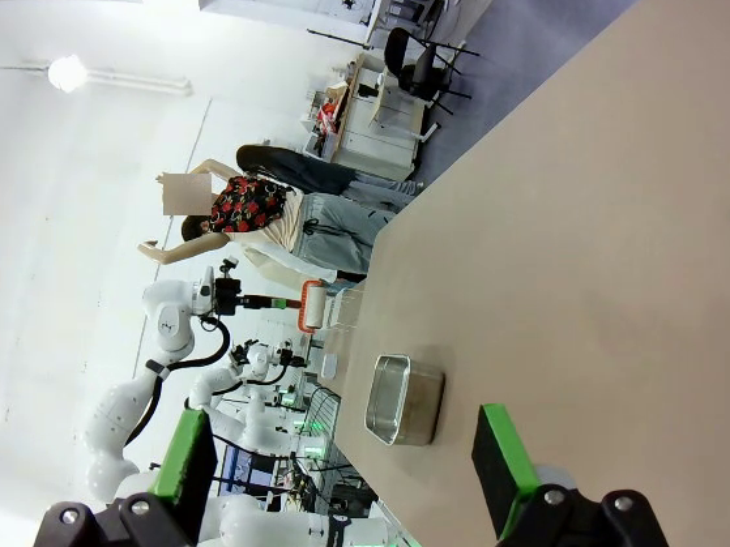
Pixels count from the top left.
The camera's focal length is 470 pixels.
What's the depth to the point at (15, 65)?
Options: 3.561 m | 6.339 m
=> 3.561 m
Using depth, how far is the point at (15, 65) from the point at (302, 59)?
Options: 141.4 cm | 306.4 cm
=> 306.4 cm
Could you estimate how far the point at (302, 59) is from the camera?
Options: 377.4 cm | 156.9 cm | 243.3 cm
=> 377.4 cm
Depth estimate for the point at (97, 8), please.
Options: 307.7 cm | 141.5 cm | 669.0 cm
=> 307.7 cm
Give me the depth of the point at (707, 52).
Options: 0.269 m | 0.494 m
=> 0.269 m
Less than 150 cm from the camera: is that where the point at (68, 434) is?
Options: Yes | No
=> No
